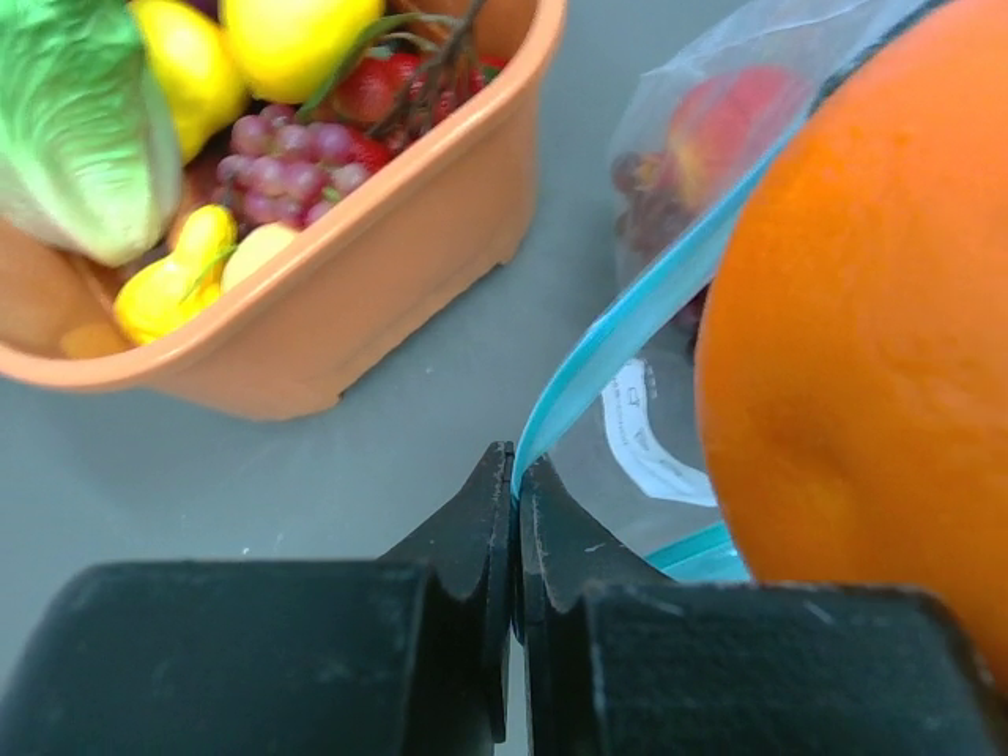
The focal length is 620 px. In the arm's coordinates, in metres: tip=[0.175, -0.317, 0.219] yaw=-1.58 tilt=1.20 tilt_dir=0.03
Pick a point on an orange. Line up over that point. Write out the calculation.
Orange: at (852, 353)
Spot straight below the gripper: (553, 530)
Error right in the image ≈ 0.050 m
Error up in the image ≈ -0.002 m
Image right, in the arm's axes = (cos(yaw), sin(yaw)) = (cos(-1.58), sin(-1.58)) = (-0.009, -1.000)
Image up, in the arm's axes = (-sin(yaw), cos(yaw)) = (1.000, -0.009)
Move = error right · image right + error up · image up = 0.050 · (-0.009, -1.000) + (-0.002) · (1.000, -0.009) = (-0.002, -0.050) m
Goal = tip + move = (0.175, -0.317) + (-0.002, -0.050) = (0.173, -0.367) m
Distance to move = √((-0.002)² + (-0.050)²) = 0.050 m
Lined up before moving (within 0.02 m)? 0.050 ≥ 0.02, so no
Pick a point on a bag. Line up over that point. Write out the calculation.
Bag: at (627, 433)
Spot straight below the gripper: (553, 530)
Error right in the image ≈ 0.044 m
Error up in the image ≈ 0.053 m
Image right, in the arm's axes = (cos(yaw), sin(yaw)) = (cos(-1.58), sin(-1.58)) = (-0.009, -1.000)
Image up, in the arm's axes = (-sin(yaw), cos(yaw)) = (1.000, -0.009)
Move = error right · image right + error up · image up = 0.044 · (-0.009, -1.000) + 0.053 · (1.000, -0.009) = (0.053, -0.044) m
Goal = tip + move = (0.175, -0.317) + (0.053, -0.044) = (0.228, -0.361) m
Distance to move = √(0.053² + (-0.044)²) = 0.069 m
Lined up before moving (within 0.02 m)? 0.069 ≥ 0.02, so no
